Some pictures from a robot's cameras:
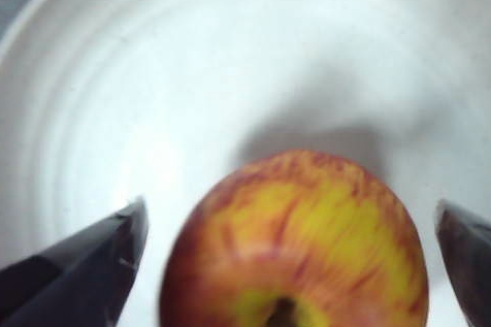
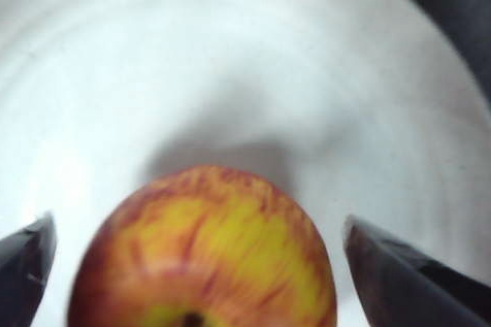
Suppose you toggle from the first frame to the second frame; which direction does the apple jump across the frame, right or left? left
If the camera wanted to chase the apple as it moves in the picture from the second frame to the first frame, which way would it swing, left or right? right
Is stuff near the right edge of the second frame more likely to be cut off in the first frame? yes
